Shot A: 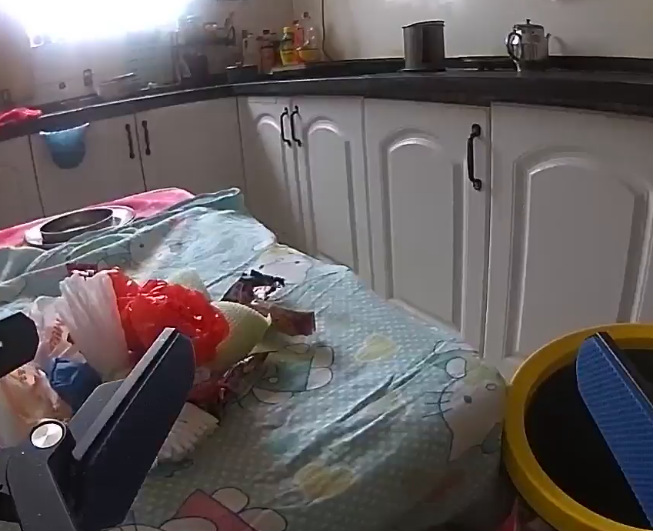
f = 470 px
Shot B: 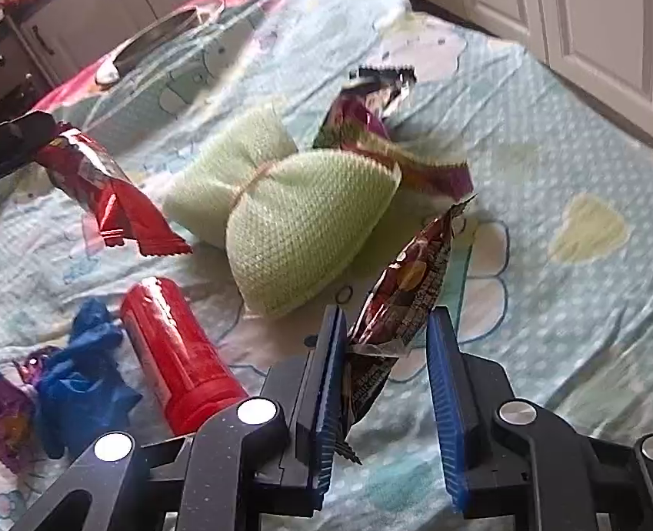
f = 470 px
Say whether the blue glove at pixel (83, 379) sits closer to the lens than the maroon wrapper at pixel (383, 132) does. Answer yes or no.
Yes.

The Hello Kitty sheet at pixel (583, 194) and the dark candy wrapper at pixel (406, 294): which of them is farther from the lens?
The Hello Kitty sheet.

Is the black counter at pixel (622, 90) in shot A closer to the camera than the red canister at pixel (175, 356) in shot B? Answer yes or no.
No.

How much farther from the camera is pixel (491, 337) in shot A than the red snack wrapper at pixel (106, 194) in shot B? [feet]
2.6 feet.

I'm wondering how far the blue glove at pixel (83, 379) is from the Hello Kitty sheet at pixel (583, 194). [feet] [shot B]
About 0.8 feet.

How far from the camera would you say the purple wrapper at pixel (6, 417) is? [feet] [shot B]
About 0.7 feet.

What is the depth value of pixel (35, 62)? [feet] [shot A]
About 5.7 feet.

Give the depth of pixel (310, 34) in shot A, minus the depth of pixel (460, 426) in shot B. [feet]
6.1 feet.

